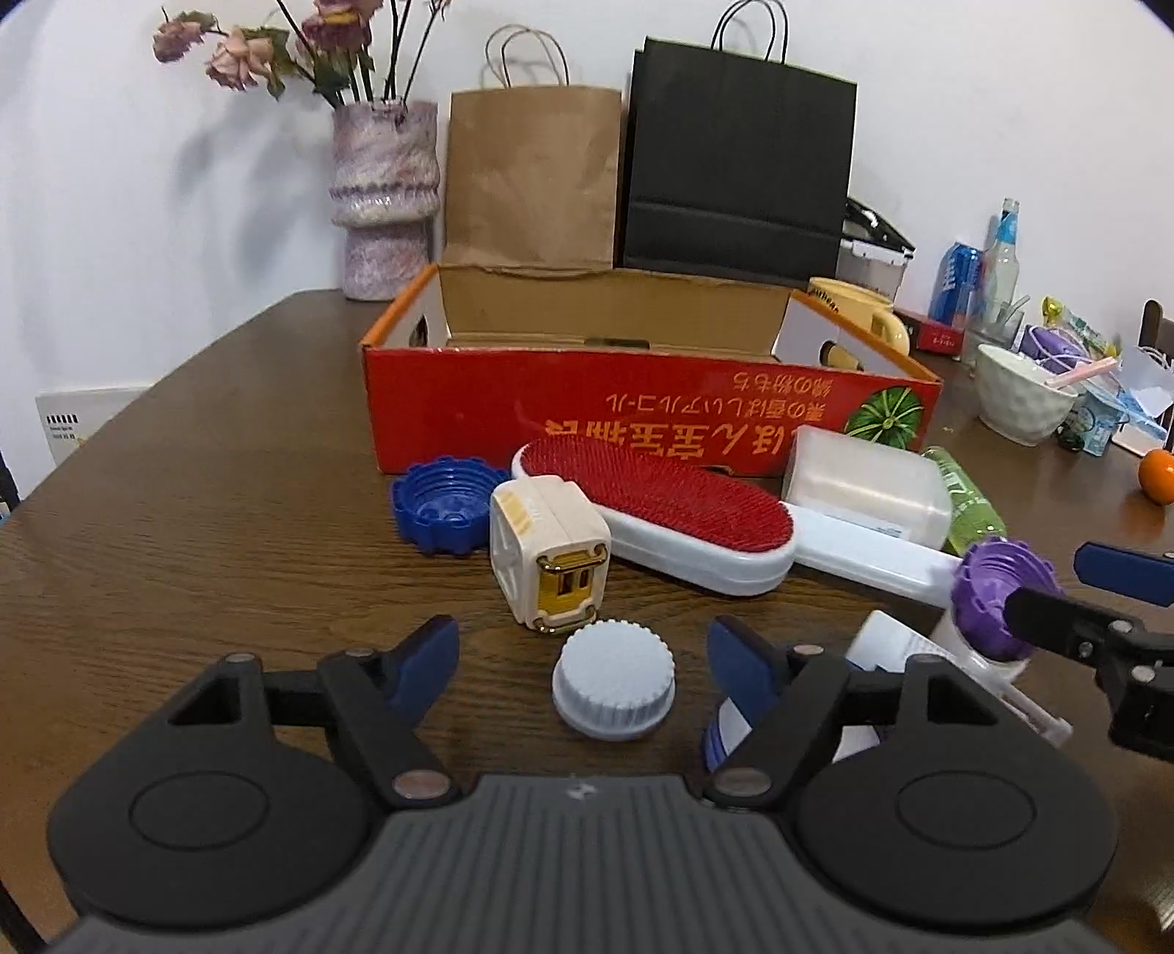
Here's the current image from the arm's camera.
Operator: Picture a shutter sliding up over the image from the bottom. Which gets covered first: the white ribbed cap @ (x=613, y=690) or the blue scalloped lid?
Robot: the white ribbed cap
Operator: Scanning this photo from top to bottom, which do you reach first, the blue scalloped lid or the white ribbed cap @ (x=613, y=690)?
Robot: the blue scalloped lid
